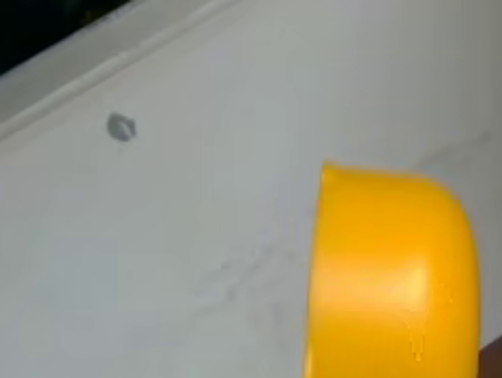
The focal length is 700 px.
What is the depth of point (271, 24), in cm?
47.7
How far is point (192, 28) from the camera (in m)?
0.46
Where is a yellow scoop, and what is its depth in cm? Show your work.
Location: (393, 329)
Edge pixels: (307, 325), (476, 336)
Size in the image = √((476 - 307)² + (336 - 325)²) = 169 px
Actual size ≈ 2.8 cm
Depth = focal length · actual size / size in the image = 700 · 2.8 / 169 = 11.6 cm
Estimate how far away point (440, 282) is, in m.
0.11
